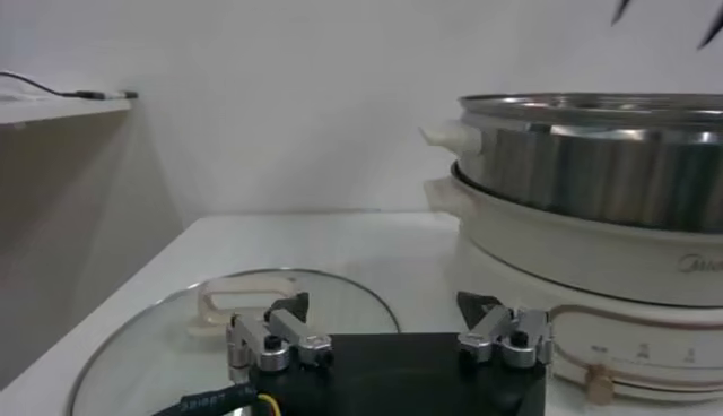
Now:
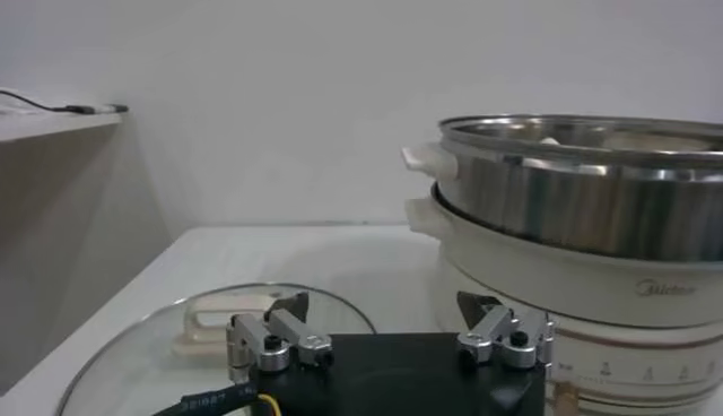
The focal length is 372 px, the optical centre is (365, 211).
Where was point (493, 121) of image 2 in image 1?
[513, 99]
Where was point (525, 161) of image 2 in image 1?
[554, 128]
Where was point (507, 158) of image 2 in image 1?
[534, 127]
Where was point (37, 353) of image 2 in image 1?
[52, 342]
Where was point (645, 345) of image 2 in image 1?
[687, 325]
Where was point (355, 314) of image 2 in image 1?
[373, 300]
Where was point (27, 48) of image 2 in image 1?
[37, 34]
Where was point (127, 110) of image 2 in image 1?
[136, 96]
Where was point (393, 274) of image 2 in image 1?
[409, 259]
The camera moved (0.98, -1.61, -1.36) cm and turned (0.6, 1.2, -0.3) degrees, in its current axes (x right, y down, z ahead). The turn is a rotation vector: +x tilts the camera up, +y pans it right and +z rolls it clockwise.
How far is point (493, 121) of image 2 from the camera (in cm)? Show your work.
Same point in image 1: (513, 99)
Lens distortion: small
Corrected for the turn = (513, 99) rotated by (-0.6, -1.2, 0.3) degrees = (504, 105)
Disparity in y = 105 - 121 = -16 px
Pixels from centre = 105 - 211 = -106 px
Depth = (focal length × move down - pixels from centre × move ahead) / disparity = (372 × (-1.61) - (-106) × (-1.36)) / (-16) = (-598.92 - 144.16) / (-16) = -743.08 / (-16) = 46.4 cm
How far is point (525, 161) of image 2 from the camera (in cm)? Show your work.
Same point in image 1: (554, 128)
Lens distortion: small
Corrected for the turn = (554, 128) rotated by (-0.6, -1.2, 0.3) degrees = (544, 134)
Disparity in y = 134 - 161 = -27 px
Pixels from centre = 134 - 211 = -77 px
Depth = (focal length × move down - pixels from centre × move ahead) / disparity = (372 × (-1.61) - (-77) × (-1.36)) / (-27) = (-598.92 - 104.72) / (-27) = -703.64 / (-27) = 26.1 cm
